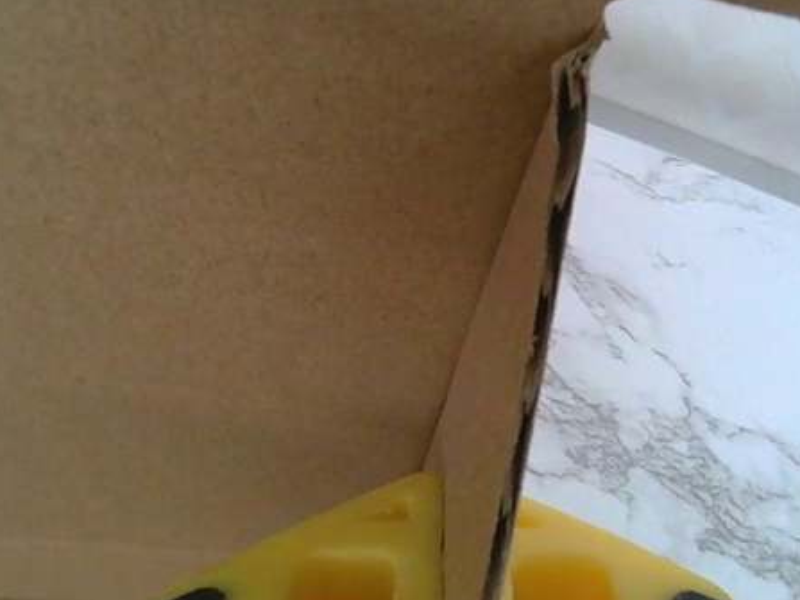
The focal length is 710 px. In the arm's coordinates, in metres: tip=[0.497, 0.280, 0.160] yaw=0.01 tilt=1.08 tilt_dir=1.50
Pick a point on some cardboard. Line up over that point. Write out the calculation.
Cardboard: at (226, 153)
Where the gripper would land: (451, 519)
Gap right in the image ≈ -0.031 m
Gap up in the image ≈ 0.027 m
Image right, in the arm's axes = (cos(yaw), sin(yaw)) = (cos(0.01), sin(0.01)) = (1.000, 0.010)
Image up, in the arm's axes = (-sin(yaw), cos(yaw)) = (-0.010, 1.000)
Move = gap right × image right + gap up × image up = -0.031 × (1.000, 0.010) + 0.027 × (-0.010, 1.000) = (-0.031, 0.027) m
Goal = tip + move = (0.497, 0.280) + (-0.031, 0.027) = (0.466, 0.307) m
Distance to move = √((-0.031)² + 0.027²) = 0.041 m
Lined up already (within 0.02 m)? 0.041 ≥ 0.02, so no
